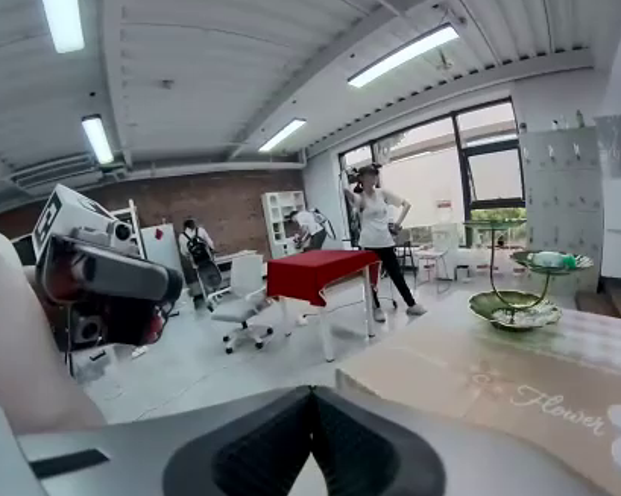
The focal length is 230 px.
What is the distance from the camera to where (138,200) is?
372.2cm

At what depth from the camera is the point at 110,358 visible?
1.857 meters

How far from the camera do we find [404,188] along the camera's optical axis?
4.094 m

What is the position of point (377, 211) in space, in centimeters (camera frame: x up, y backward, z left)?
(35.9, -217.7, -63.9)

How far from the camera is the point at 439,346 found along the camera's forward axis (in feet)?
1.513

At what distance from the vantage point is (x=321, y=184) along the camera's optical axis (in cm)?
540.6

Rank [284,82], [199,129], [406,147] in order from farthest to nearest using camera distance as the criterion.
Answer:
[406,147] > [199,129] > [284,82]

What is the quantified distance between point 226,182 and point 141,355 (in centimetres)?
366.6

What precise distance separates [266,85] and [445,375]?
11.024 feet

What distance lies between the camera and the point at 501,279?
249.4 cm

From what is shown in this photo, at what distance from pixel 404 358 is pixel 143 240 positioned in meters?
4.142

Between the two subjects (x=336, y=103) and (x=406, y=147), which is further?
(x=406, y=147)

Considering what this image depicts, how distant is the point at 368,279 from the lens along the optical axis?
1913mm

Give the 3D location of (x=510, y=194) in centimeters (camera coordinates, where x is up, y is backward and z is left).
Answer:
(85.2, -269.1, -286.3)

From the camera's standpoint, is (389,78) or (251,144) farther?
(251,144)

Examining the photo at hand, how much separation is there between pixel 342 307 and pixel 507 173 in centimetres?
306.1

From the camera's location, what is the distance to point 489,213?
9.807 ft

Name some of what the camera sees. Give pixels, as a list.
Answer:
- dish stand (518, 304)
